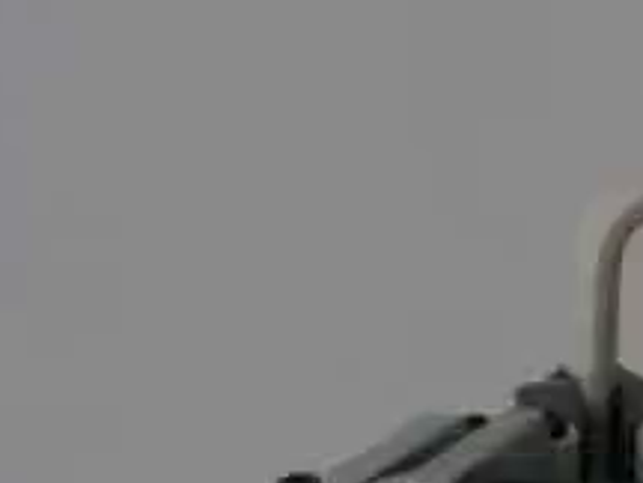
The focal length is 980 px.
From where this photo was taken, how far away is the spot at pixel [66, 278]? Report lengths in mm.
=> I'd estimate 592 mm.
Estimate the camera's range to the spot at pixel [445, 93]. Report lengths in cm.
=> Depth: 52.3 cm.
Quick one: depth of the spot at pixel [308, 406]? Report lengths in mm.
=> 576 mm.
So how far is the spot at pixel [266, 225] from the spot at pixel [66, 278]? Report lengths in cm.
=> Around 11.7 cm, point to point.
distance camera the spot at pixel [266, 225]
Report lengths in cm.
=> Somewhere near 55.9 cm.
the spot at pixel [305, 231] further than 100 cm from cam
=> no
